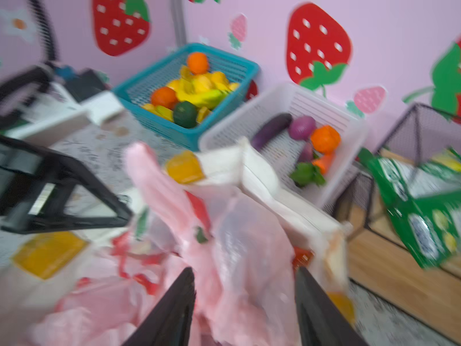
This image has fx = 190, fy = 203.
Input: Where does the carrot sit, left or right, with respect to the gripper?
Output: right
